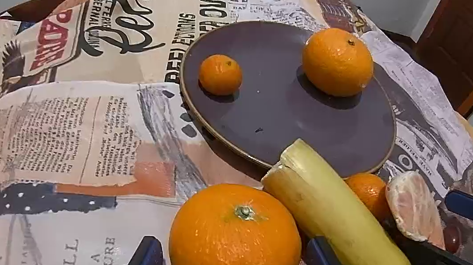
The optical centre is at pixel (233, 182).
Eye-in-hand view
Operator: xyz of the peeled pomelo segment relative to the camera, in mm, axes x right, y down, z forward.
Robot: (89, 18, 118)
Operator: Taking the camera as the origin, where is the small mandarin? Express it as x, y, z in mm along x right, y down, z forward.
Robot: (-11, -71, 191)
